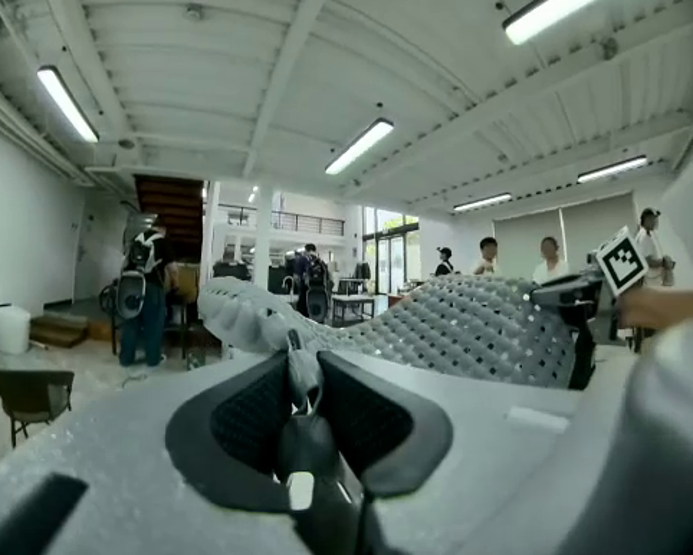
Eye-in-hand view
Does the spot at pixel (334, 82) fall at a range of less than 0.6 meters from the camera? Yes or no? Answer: no
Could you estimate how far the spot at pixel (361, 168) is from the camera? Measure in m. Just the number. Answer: 3.13
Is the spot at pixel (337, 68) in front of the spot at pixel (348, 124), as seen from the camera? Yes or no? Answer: yes
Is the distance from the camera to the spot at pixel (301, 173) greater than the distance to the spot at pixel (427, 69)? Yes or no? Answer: yes
